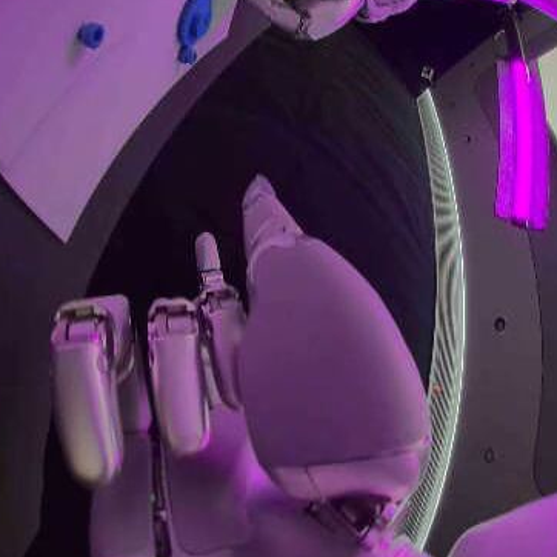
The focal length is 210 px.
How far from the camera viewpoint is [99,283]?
241 mm

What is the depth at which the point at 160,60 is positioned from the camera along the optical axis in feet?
0.54

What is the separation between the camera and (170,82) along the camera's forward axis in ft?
0.70

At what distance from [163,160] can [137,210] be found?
0.277 feet

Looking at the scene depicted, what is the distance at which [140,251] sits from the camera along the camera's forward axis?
276mm

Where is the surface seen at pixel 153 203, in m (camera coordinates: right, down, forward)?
(-0.201, -0.097, 0.290)

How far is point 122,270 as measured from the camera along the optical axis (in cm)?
26.0

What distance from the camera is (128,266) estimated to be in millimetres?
265

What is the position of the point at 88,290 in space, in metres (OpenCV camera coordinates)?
(-0.283, 0.014, 0.232)

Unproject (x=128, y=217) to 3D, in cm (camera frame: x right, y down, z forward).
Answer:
(-23.4, -7.7, 27.0)

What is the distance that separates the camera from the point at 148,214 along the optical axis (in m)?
0.29

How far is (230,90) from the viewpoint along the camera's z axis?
1.242 ft

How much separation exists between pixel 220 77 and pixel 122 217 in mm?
325

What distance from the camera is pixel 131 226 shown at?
0.889 ft
